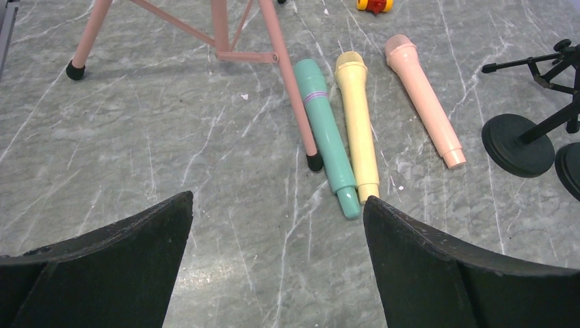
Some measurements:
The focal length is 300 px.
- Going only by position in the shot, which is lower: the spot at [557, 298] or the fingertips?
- The spot at [557, 298].
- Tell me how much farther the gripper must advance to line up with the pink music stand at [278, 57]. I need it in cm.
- 20.2 cm.
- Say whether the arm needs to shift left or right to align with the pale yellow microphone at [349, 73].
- Right.
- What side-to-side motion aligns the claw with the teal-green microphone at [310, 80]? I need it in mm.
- Right 34 mm.
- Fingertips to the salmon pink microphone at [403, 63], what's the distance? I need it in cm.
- 41.1 cm.
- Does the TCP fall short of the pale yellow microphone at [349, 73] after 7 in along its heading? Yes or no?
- Yes.
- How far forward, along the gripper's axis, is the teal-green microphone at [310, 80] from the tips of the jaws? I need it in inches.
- 10.9 in.
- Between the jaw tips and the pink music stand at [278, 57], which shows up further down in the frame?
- The jaw tips.
